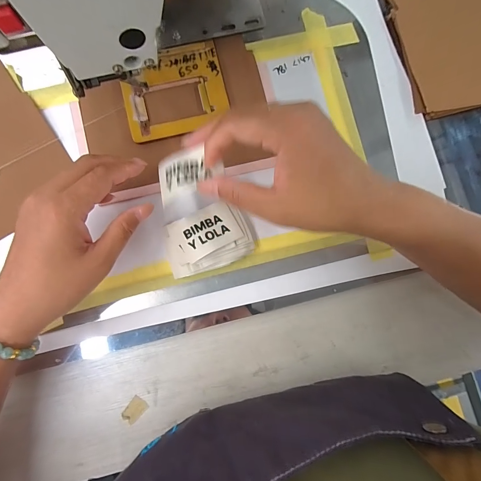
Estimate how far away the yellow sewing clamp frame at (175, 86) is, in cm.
30.5
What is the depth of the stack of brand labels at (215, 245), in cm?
27.7
